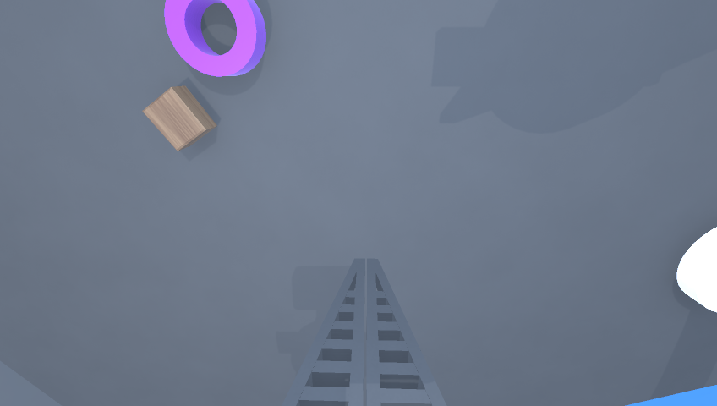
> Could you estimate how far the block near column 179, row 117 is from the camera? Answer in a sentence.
The distance from the camera to the block near column 179, row 117 comes out to 20.2 cm.
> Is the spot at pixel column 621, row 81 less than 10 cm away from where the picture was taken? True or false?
False
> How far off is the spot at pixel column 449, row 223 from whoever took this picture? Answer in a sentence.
The spot at pixel column 449, row 223 sits 25.0 cm from the camera.
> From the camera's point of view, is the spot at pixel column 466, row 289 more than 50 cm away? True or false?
False
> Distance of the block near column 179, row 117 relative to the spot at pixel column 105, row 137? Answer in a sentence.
The straight-line distance between the spot at pixel column 105, row 137 and the block near column 179, row 117 is 8.0 cm.
